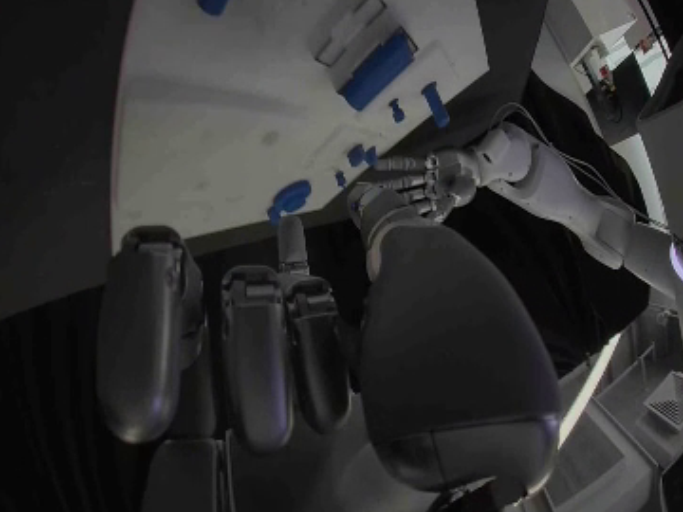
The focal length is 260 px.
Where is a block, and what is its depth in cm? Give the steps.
Location: (378, 71)
Edge pixels: (348, 101), (408, 40)
Span in pixels = √((408 - 348)² + (101 - 40)²) = 86 px
True span ≈ 6.1 cm
Distance from the camera = focal length × true span / span in pixels = 260 × 6.1 / 86 = 18.4 cm
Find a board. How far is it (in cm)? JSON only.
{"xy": [287, 40], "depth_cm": 14.3}
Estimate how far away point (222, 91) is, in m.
0.146
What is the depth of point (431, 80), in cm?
27.5
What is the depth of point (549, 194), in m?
0.372
